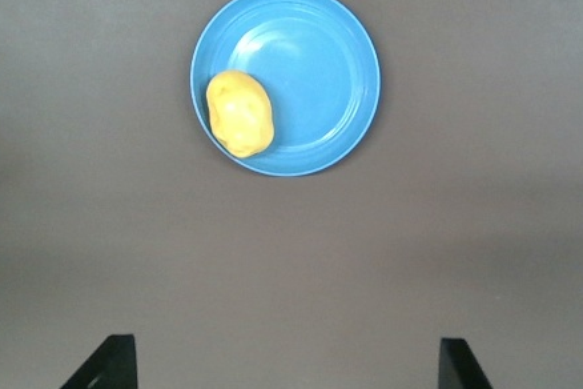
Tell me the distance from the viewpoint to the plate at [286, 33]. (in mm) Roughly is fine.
551mm
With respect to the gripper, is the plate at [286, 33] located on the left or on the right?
Left
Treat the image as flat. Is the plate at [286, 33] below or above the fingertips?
Above
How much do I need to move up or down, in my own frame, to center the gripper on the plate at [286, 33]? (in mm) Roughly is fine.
Up 150mm
